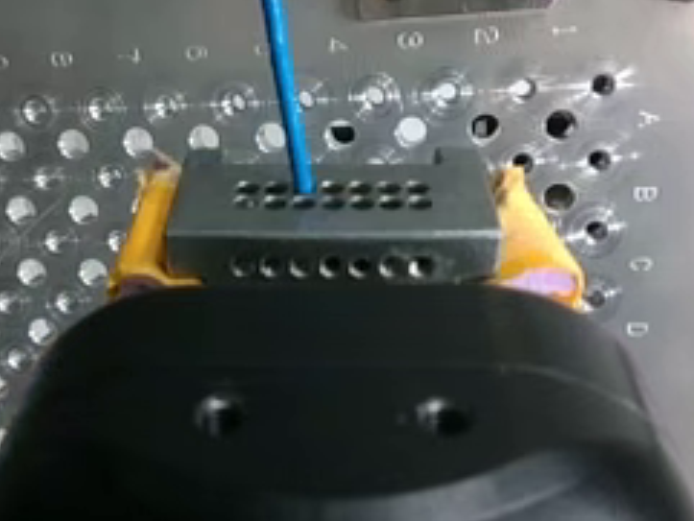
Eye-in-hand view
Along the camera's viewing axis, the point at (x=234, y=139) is 0.249 m out.
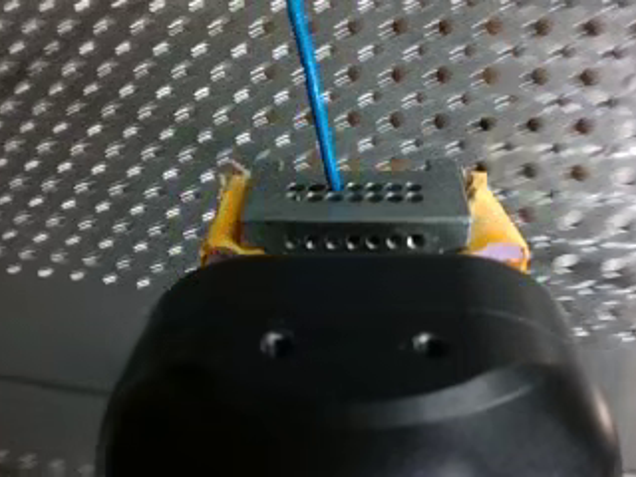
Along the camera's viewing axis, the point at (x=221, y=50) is 0.282 m out.
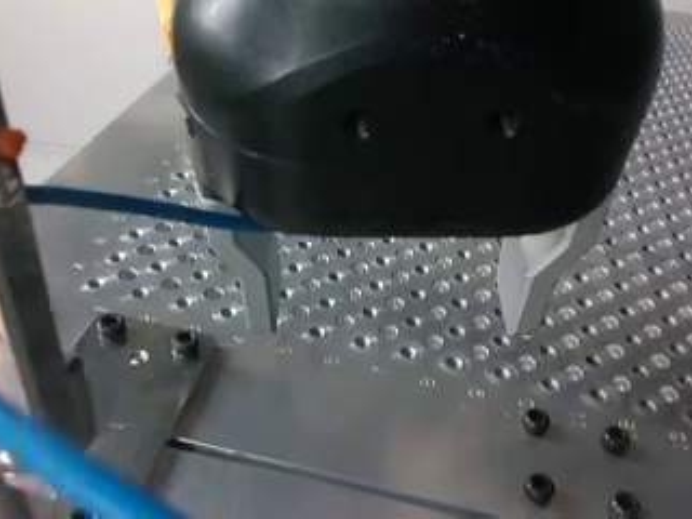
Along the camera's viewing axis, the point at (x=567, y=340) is 0.298 m out.
